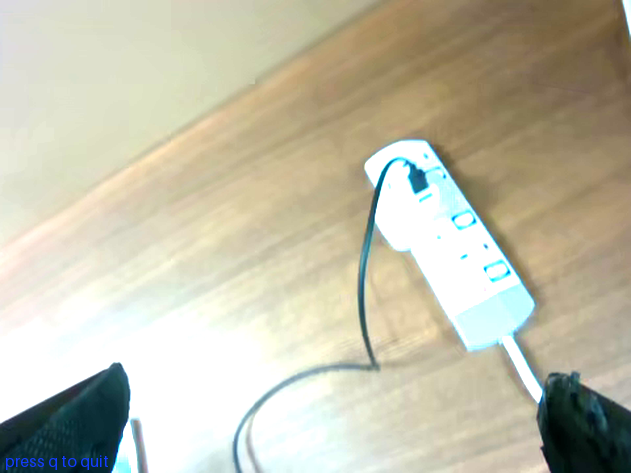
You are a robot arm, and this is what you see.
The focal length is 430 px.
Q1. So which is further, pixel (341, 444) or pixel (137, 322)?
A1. pixel (137, 322)

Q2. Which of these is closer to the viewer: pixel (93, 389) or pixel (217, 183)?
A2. pixel (93, 389)

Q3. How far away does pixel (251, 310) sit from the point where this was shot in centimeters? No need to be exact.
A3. 45 centimeters

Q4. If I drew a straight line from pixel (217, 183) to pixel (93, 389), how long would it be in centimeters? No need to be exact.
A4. 46 centimeters

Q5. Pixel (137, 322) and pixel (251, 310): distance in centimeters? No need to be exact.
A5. 15 centimeters

